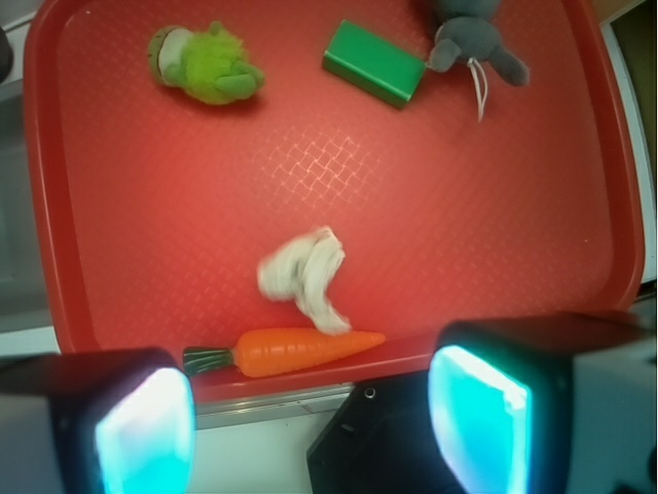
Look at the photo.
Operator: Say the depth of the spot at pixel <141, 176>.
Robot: Its depth is about 21.4 cm.
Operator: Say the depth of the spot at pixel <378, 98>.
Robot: Its depth is about 21.8 cm.
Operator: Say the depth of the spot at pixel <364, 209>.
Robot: Its depth is about 22.2 cm.
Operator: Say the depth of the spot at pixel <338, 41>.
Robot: Its depth is about 20.2 cm.
